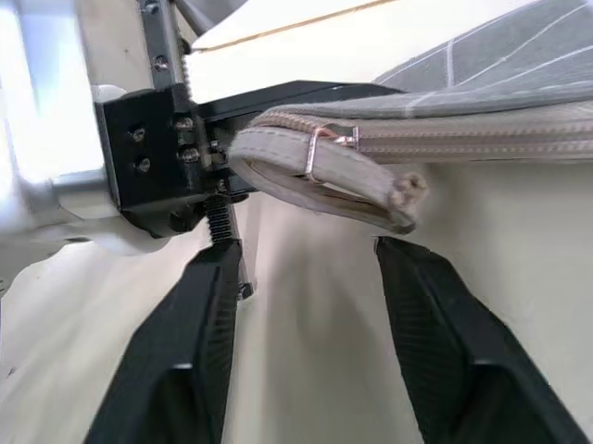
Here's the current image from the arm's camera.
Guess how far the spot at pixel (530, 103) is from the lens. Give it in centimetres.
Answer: 7.4 cm
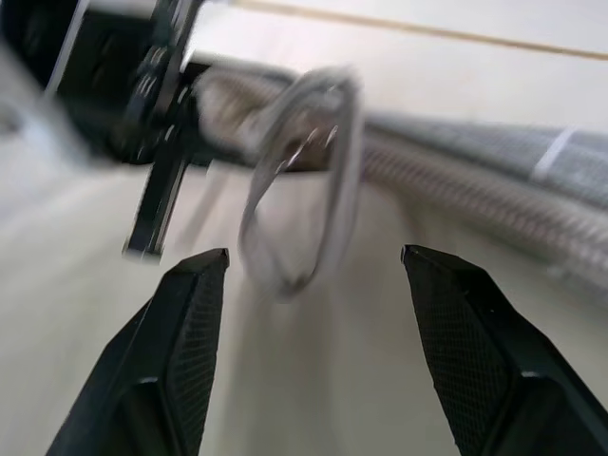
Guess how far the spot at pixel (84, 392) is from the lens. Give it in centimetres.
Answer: 5.8 cm
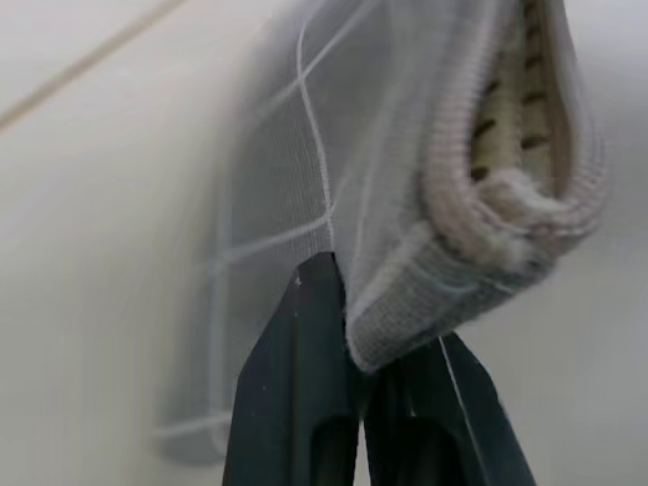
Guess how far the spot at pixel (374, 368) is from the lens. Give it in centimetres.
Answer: 6.6 cm
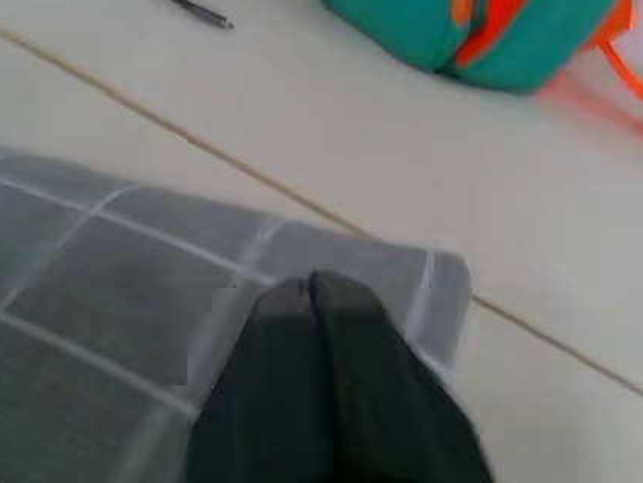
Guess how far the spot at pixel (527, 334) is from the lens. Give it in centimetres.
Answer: 19.2 cm
